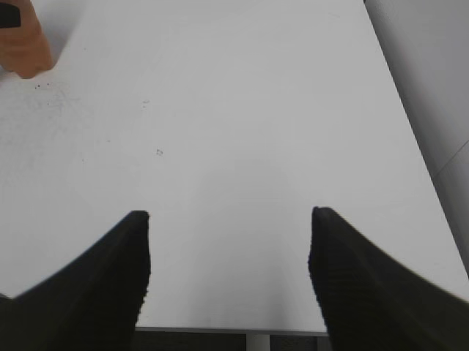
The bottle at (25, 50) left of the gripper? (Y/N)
Y
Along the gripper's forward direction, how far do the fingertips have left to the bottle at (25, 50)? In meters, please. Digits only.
0.368
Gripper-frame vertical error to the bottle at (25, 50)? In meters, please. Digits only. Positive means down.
-0.014
